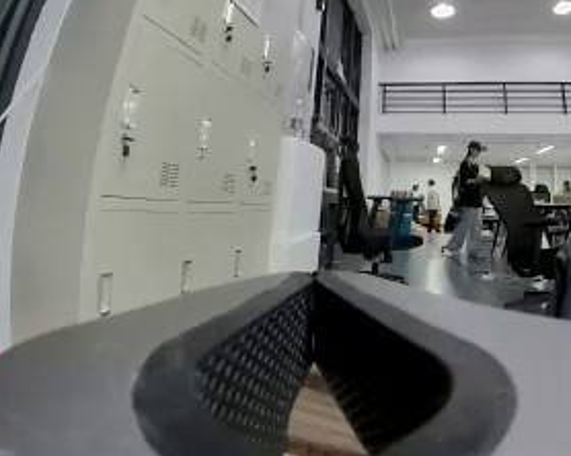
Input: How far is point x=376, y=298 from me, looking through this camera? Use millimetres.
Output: It's 100 mm away.
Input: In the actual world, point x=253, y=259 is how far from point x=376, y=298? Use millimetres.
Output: They're about 1307 mm apart.
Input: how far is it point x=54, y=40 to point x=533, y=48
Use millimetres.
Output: Looks like 6666 mm.
